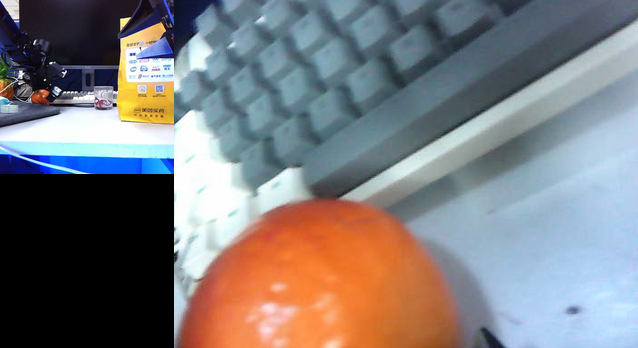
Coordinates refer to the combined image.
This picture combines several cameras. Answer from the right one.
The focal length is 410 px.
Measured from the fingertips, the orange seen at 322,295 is 17 millimetres away.
